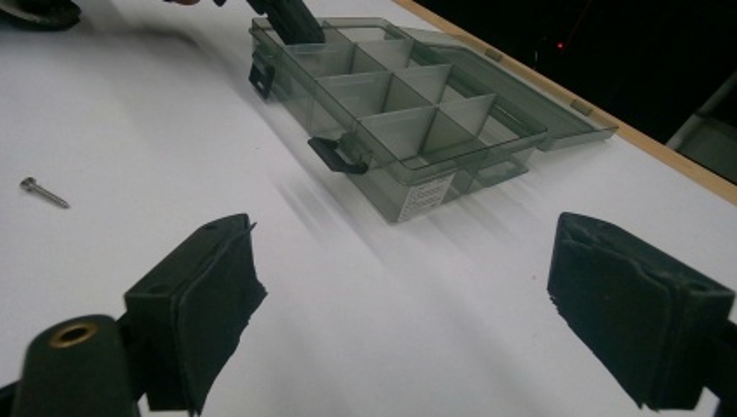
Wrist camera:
depth from camera for the screw located at (44, 191)
[cm]
It's roughly 18.2 centimetres from the lens.

The spot at pixel (117, 40) — depth in cm?
Looks like 30.3 centimetres.

What's the z-distance of the spot at pixel (32, 139) from the camera in cm?
20.7 centimetres.

what depth is the spot at pixel (405, 271) at
[cm]
Roughly 19.6 centimetres from the viewpoint.

camera to the spot at pixel (205, 353) distance pls
[cm]
Looks like 6.9 centimetres.

At what distance from the camera does the spot at pixel (348, 46) appear in cm?
Estimated at 29.1 centimetres.

In terms of distance to the camera, which is greater: the spot at pixel (30, 221) or the spot at pixel (273, 391)?
The spot at pixel (30, 221) is the more distant one.

Estimate the true distance between the spot at pixel (273, 391) and the screw located at (44, 191). [cm]
The distance is about 15.0 centimetres.

